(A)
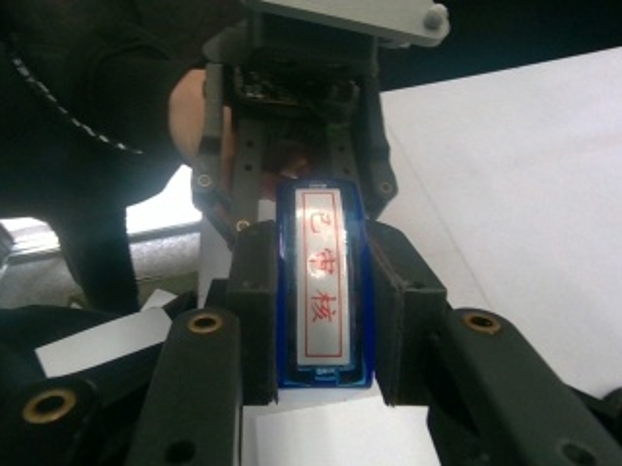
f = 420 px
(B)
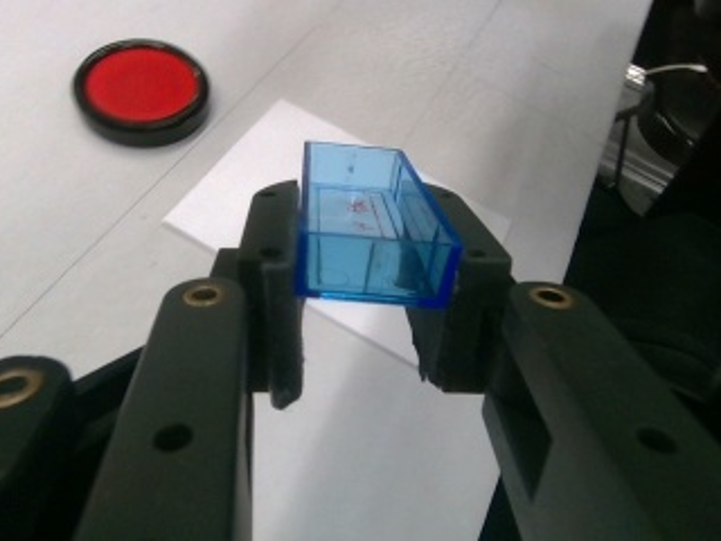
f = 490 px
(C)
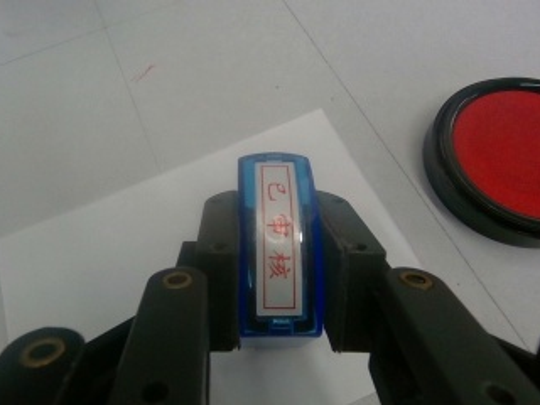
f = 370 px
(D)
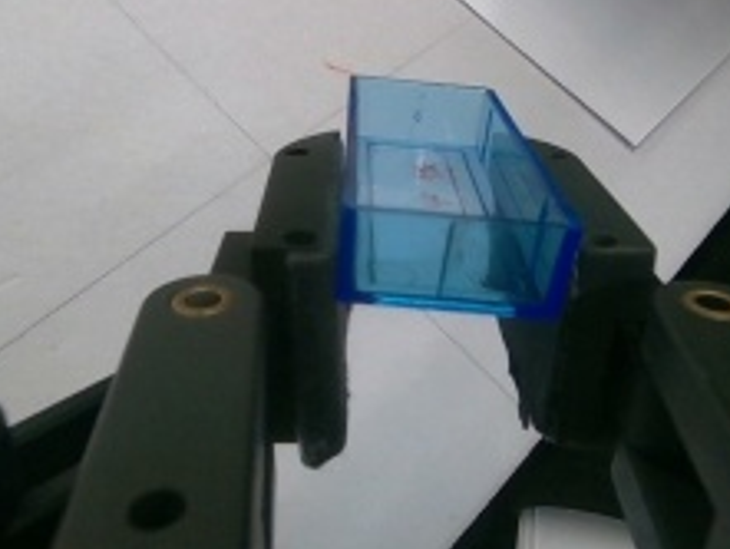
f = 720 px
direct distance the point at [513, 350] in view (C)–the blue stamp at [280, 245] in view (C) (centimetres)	5
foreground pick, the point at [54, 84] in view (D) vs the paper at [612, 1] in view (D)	point at [54, 84] in view (D)
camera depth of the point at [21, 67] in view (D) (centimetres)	20
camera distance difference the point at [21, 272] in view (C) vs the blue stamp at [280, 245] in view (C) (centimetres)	5
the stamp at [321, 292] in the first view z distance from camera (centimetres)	9
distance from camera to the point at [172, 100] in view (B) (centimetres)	24
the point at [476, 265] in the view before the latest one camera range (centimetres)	14
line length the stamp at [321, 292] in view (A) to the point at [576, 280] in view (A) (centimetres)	28
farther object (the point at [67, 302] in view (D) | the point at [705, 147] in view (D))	point at [705, 147] in view (D)
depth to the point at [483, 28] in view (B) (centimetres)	36
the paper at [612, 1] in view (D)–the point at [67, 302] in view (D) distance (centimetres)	22
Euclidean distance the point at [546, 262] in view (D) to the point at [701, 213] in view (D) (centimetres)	17
